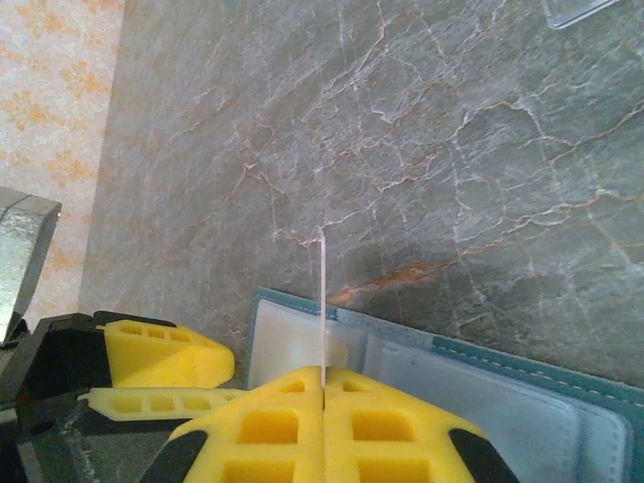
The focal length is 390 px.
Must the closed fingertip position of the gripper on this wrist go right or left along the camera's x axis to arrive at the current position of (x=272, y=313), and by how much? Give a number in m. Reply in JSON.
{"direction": "left", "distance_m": 0.025}

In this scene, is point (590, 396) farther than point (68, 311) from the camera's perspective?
No

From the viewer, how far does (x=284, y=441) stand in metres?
0.07

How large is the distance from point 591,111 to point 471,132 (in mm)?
31

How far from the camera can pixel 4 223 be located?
11.8 cm

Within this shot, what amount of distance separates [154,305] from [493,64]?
285 millimetres

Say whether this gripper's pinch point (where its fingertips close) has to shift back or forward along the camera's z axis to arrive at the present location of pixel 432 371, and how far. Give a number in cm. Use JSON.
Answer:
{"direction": "forward", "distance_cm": 2.3}

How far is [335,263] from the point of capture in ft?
0.51

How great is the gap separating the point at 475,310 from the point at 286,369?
0.287 ft

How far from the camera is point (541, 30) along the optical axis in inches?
4.13

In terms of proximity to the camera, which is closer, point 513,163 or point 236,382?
point 513,163

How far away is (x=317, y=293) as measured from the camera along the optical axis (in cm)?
16.1

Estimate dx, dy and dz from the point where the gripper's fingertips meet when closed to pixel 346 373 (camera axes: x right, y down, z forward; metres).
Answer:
(0.004, -0.006, -0.008)

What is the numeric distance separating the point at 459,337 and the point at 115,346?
5.88 inches

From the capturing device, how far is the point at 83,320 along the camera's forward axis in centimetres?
18.0

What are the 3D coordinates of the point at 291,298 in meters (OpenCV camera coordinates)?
(-0.015, 0.026, 0.172)

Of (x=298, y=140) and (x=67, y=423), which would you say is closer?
(x=67, y=423)

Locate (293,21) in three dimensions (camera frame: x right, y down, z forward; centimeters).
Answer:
(-1.7, -11.4, 20.5)

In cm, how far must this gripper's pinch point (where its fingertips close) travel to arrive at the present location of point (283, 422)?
2.3

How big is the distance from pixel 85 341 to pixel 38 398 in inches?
1.32

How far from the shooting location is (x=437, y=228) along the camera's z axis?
0.12 meters

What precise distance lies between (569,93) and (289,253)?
0.12m

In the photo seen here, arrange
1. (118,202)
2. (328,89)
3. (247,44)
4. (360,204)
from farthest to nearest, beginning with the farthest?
(118,202) → (247,44) → (328,89) → (360,204)

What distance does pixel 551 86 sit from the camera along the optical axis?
0.10 meters

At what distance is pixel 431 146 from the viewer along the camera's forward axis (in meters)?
0.13

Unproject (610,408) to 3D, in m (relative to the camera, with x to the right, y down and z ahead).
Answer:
(0.061, 0.036, 0.083)

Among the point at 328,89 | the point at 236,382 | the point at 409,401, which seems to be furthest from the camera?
the point at 236,382
